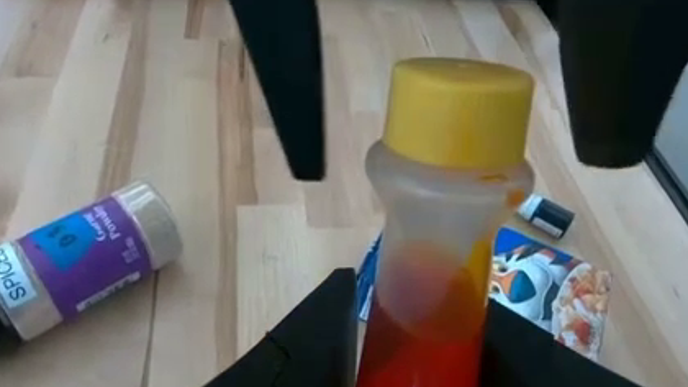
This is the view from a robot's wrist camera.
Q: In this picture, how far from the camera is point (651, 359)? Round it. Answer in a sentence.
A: The estimated depth of point (651, 359) from the camera is 30cm.
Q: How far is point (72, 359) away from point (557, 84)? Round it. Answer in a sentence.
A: Measured in 3D, the distance from point (72, 359) to point (557, 84) is 43cm.
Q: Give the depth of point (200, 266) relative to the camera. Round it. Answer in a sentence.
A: The distance from the camera to point (200, 266) is 31cm.
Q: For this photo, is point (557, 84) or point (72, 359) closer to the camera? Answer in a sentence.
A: Out of point (557, 84) and point (72, 359), closest to the camera is point (72, 359).
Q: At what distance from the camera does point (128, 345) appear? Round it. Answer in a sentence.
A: The distance between the lens and point (128, 345) is 27cm.
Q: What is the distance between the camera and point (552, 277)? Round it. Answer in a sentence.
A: The camera is separated from point (552, 277) by 28cm.
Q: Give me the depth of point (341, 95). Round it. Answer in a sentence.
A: From the lens, point (341, 95) is about 43cm away.
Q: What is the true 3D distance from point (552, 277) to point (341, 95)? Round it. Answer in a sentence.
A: Between point (552, 277) and point (341, 95), the distance is 22cm.
